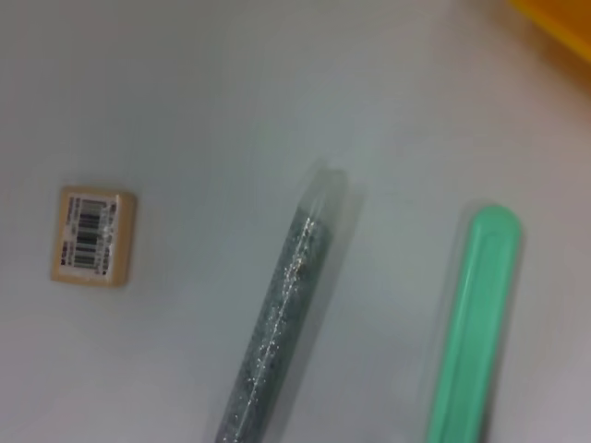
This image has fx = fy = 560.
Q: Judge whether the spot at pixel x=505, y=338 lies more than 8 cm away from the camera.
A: yes
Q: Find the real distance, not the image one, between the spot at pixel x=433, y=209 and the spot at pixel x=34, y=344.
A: 14.6 cm
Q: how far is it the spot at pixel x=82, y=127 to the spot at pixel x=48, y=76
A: 2.3 cm
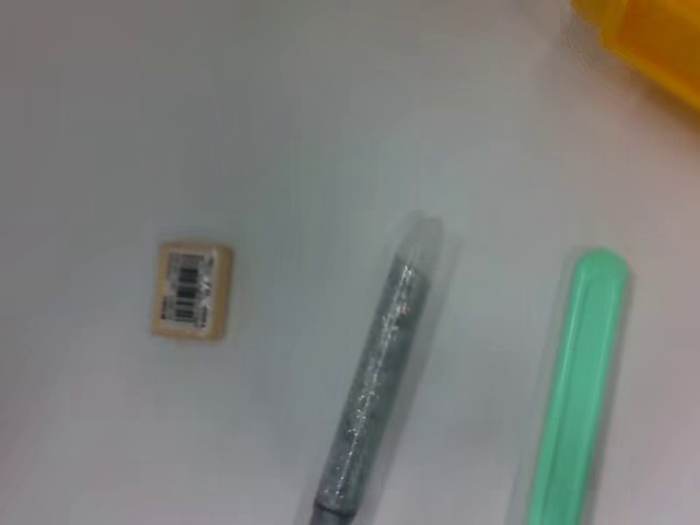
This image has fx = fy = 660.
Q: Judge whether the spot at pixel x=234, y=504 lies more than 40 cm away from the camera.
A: no
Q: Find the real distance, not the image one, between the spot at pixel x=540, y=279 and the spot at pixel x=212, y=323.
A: 11.2 cm
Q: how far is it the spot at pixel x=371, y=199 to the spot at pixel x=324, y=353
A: 5.6 cm
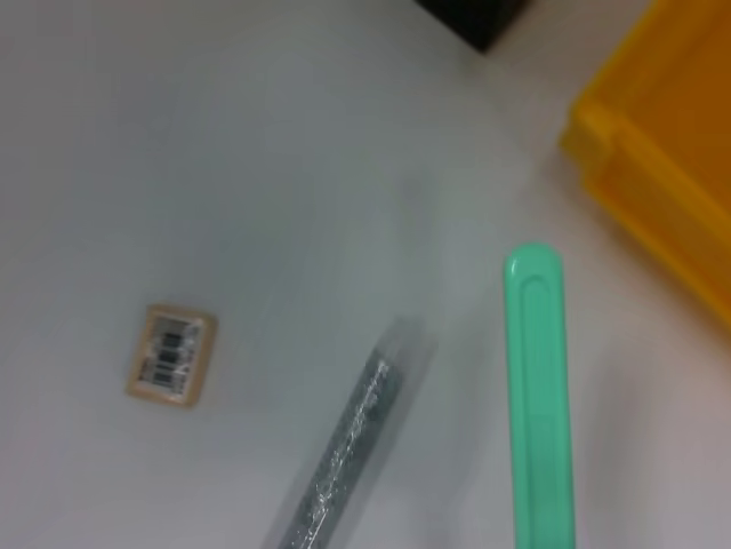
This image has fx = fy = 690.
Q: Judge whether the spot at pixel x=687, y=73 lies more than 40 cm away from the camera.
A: no
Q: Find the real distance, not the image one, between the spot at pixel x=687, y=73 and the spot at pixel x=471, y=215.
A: 10.0 cm
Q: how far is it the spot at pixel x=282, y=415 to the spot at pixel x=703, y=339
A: 15.7 cm
